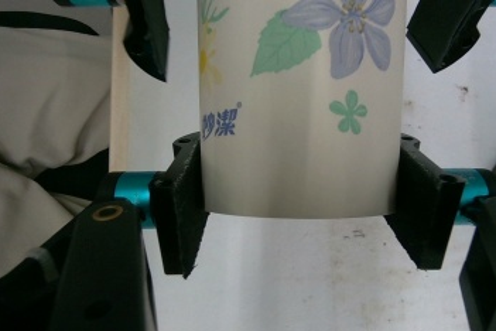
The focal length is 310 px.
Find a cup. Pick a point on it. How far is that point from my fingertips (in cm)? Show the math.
Where the fingertips would meet: at (292, 187), depth ≈ 11.2 cm
Cup: at (303, 57), depth ≈ 6.1 cm
Ahead = object depth − fingertip depth = 6.1 − 11.2 = -5.1 cm
Right of the fingertips ≈ -0.2 cm
Down from the fingertips ≈ -2.9 cm
Straight-line distance = √(ahead² + right² + down²) = √((-5.1)² + (-0.2)² + (-2.9)²) = 5.9 cm
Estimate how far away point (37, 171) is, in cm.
38.3
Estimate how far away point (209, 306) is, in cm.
20.7
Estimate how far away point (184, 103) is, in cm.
22.1
